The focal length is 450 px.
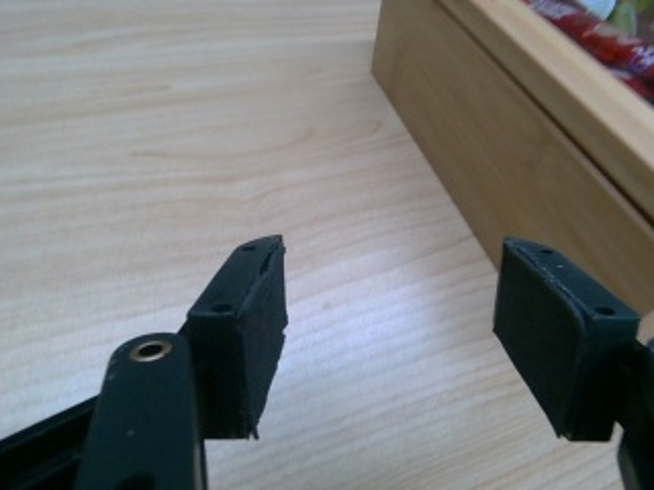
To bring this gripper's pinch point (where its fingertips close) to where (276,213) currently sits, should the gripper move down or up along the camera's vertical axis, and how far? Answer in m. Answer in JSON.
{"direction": "up", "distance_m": 0.023}

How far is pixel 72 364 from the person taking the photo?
6.58 inches

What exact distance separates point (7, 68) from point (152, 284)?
0.19 meters

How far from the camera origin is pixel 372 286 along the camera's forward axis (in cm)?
19.7

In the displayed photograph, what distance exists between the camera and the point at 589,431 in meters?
0.07

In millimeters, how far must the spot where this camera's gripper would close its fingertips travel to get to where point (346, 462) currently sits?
79

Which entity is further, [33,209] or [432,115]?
[432,115]

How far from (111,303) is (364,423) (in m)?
0.11

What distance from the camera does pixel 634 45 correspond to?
0.18m

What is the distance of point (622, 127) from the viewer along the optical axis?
0.13 metres

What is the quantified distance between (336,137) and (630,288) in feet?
0.56

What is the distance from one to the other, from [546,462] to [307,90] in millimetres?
237

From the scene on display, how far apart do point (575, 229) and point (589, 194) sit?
0.048ft

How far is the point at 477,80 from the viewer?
0.635ft

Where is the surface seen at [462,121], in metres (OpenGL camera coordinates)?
(0.066, 0.060, -0.211)

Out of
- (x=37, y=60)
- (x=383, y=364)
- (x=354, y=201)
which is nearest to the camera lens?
(x=383, y=364)

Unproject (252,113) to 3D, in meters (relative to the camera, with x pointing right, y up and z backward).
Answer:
(-0.044, 0.078, -0.266)

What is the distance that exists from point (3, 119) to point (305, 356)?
212mm

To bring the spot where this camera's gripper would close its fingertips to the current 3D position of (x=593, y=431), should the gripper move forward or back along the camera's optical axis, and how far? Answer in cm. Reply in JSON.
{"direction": "back", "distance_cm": 4.1}

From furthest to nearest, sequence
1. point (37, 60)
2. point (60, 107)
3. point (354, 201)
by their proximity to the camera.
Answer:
point (37, 60)
point (60, 107)
point (354, 201)

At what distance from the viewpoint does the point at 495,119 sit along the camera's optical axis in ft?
0.62

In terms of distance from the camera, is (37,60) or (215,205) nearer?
(215,205)

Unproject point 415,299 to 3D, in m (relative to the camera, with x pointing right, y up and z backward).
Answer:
(0.039, -0.024, -0.195)

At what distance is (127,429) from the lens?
5.5 centimetres

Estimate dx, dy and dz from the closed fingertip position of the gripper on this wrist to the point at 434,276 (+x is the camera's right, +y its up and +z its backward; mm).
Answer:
(34, -7, -90)

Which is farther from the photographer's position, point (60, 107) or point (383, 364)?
point (60, 107)

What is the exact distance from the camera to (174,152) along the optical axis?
240mm
